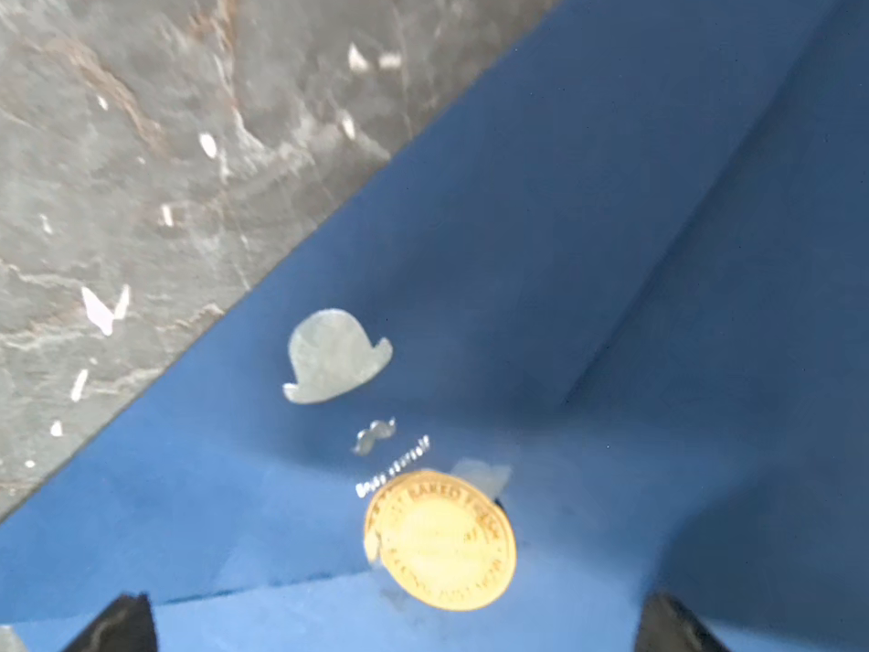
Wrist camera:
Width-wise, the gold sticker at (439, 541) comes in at 3 cm.
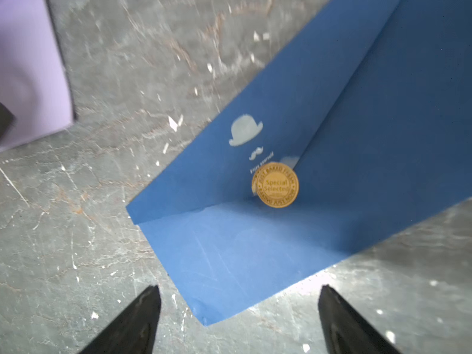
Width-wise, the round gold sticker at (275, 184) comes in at 3 cm.
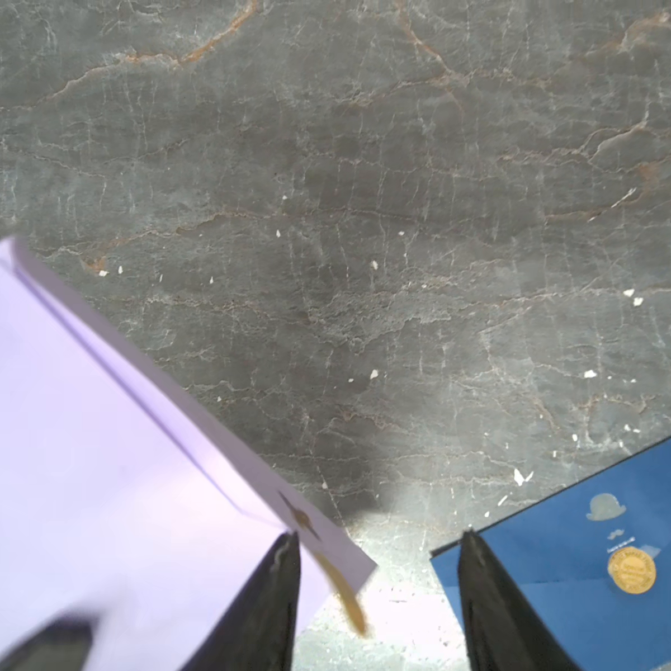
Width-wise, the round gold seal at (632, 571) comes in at 3 cm.
